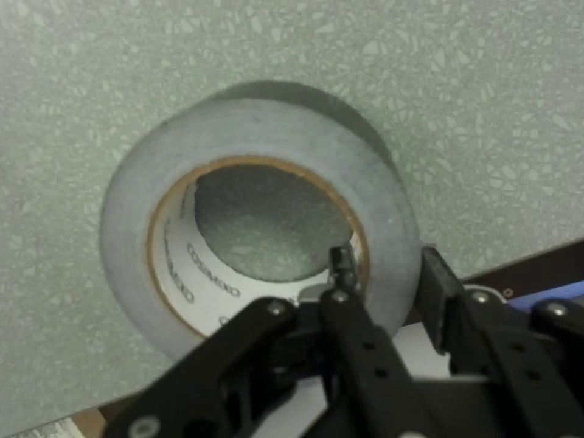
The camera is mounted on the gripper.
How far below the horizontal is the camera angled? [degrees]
66 degrees

